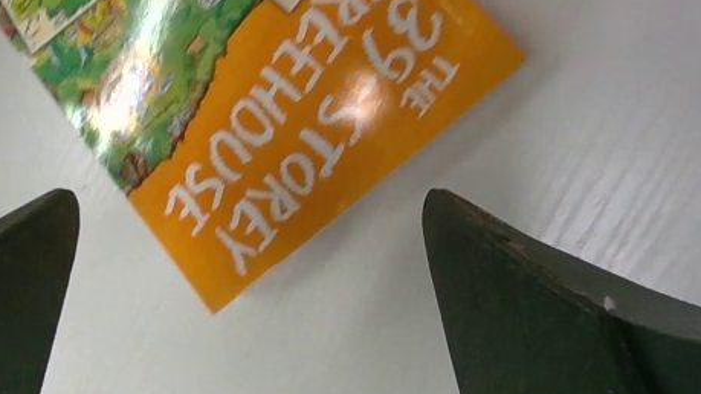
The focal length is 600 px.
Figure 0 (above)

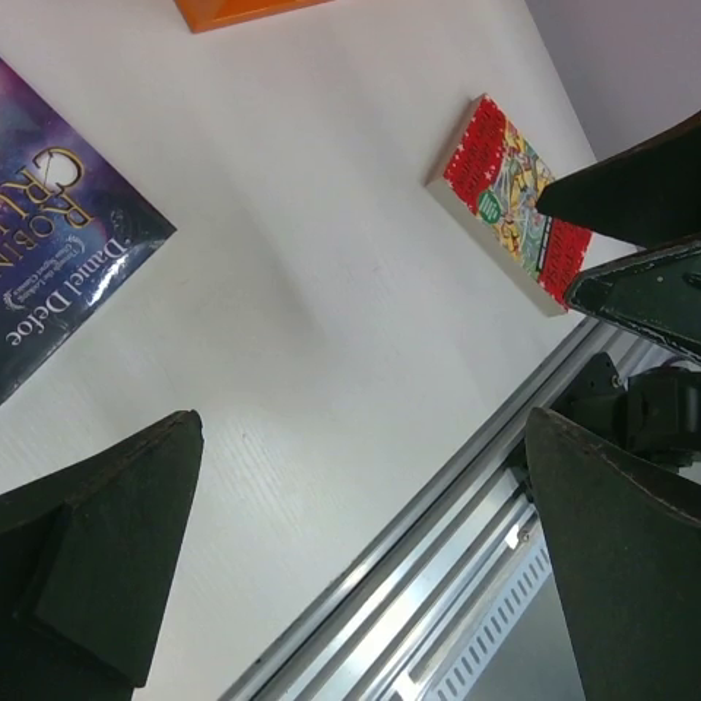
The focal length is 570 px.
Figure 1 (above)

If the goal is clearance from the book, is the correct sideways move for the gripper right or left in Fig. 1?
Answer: right
